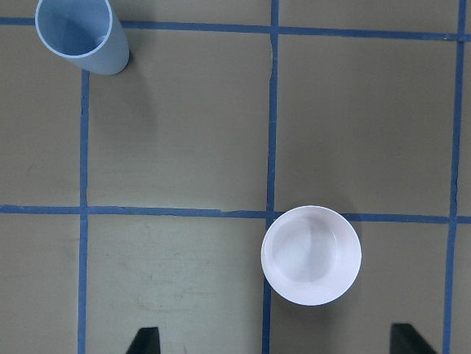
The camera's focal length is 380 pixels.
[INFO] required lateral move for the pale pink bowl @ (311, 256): right
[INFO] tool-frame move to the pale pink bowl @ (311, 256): right: 7.4 cm, down: 5.7 cm and forward: 33.1 cm
